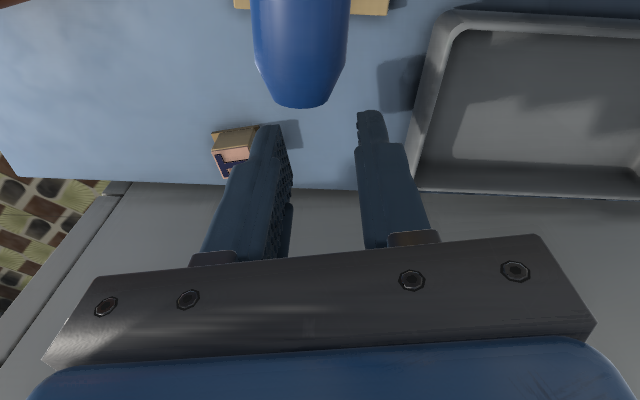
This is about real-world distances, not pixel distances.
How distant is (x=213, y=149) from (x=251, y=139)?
0.02 metres

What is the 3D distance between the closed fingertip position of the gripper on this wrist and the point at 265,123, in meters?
0.06

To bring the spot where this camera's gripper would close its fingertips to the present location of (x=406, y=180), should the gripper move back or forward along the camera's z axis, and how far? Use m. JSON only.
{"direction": "back", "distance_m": 0.053}

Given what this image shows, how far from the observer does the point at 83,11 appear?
0.535ft

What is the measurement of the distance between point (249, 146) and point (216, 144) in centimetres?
2.0

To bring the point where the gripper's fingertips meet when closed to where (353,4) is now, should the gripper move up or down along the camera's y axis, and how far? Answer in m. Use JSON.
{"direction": "up", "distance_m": 0.063}

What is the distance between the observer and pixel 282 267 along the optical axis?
6.8 centimetres

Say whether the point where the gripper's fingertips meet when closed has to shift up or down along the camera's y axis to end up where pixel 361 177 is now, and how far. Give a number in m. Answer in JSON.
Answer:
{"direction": "down", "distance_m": 0.017}

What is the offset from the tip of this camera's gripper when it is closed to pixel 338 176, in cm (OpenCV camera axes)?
(1.1, 0.9, 7.4)

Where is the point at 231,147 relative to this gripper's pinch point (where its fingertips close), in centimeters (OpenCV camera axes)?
(-5.0, -0.4, 3.3)

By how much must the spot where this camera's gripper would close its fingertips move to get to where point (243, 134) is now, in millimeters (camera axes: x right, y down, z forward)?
(-45, -13, 42)

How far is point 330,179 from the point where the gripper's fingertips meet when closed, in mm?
76

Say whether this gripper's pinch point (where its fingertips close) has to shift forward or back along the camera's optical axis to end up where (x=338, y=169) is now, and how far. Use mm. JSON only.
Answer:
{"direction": "forward", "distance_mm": 70}

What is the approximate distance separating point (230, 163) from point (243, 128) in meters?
0.03

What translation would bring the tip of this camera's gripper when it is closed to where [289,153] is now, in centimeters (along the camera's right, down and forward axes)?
(-2.1, -0.5, 6.2)

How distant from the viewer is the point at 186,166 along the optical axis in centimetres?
22.2

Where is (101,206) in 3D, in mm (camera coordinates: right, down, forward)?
(-160, 5, 246)

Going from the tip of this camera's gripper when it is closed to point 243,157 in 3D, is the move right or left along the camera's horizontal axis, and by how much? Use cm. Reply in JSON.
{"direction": "left", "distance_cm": 4.4}

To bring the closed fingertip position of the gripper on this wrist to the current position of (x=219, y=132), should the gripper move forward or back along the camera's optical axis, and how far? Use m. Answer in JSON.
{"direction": "forward", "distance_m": 0.049}

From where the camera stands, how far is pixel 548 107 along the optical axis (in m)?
0.19
